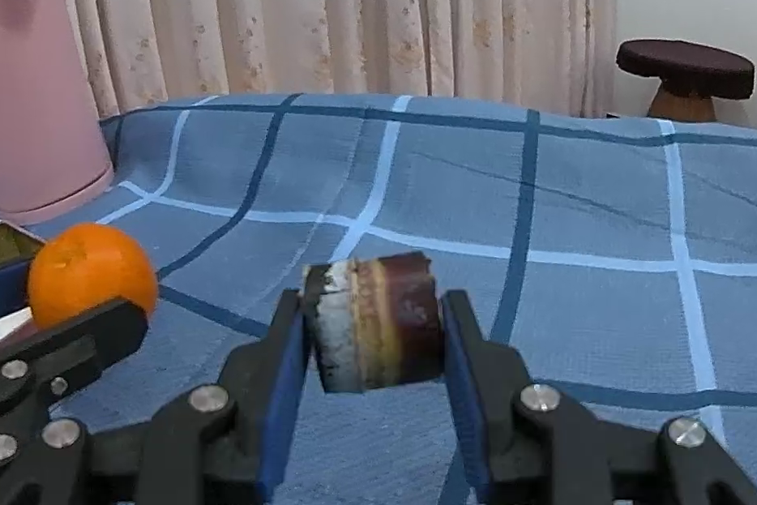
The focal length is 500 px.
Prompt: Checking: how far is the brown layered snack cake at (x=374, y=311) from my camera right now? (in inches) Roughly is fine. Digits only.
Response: 4

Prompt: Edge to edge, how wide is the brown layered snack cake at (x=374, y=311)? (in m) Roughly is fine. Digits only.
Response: 0.03

